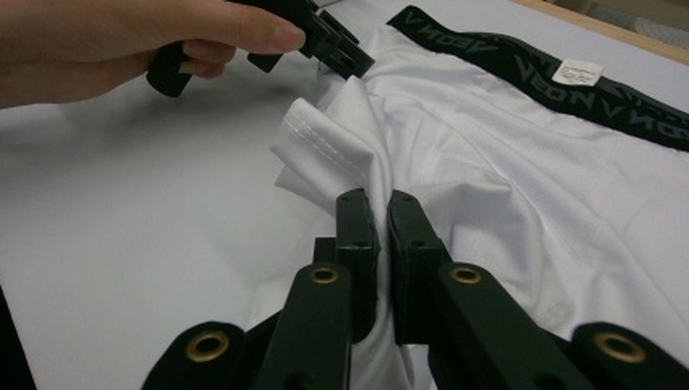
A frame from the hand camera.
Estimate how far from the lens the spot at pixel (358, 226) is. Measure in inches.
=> 3.4 inches
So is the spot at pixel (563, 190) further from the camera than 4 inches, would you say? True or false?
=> True
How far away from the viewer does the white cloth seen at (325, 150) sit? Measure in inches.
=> 5.3 inches
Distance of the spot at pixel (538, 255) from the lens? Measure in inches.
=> 6.9 inches
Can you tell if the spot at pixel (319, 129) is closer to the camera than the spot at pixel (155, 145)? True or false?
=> True
